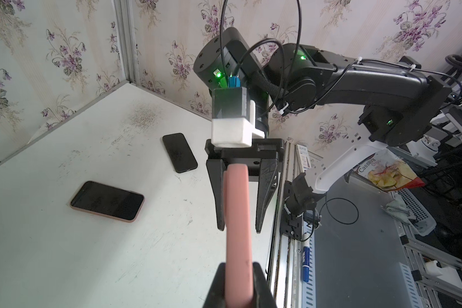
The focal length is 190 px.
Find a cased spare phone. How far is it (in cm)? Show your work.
Location: (107, 200)
Opposite edges: (103, 216), (110, 186)
Apparent size = sqrt((110 - 103)**2 + (216 - 186)**2) = 31 px
Actual size ~ 7.4 cm
Depth = focal length * actual size / apparent size = 190 * 7.4 / 31 = 45.4 cm
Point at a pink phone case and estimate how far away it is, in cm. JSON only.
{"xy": [236, 218], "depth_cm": 8.4}
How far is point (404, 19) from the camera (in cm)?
51.5
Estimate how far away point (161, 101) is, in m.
0.770
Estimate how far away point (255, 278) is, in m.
0.079
